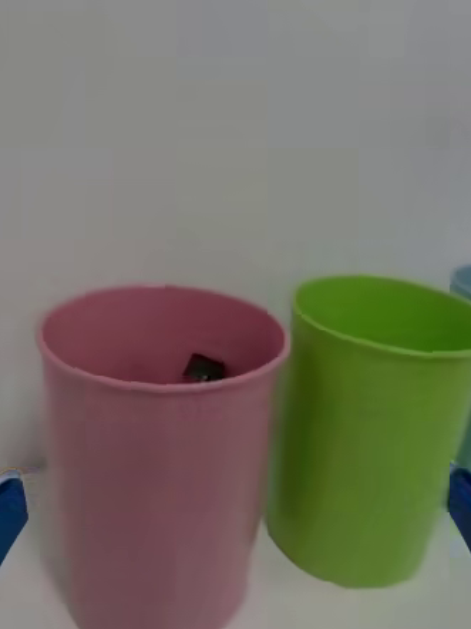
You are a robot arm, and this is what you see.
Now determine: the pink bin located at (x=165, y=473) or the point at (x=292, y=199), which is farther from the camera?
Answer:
the point at (x=292, y=199)
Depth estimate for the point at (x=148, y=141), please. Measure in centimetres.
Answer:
about 47.1 centimetres
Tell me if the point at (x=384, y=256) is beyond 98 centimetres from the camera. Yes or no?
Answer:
no
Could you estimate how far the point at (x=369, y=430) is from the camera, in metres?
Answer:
about 0.393 metres
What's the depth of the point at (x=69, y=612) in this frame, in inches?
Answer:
about 16.2 inches
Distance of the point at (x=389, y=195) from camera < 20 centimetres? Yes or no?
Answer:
no
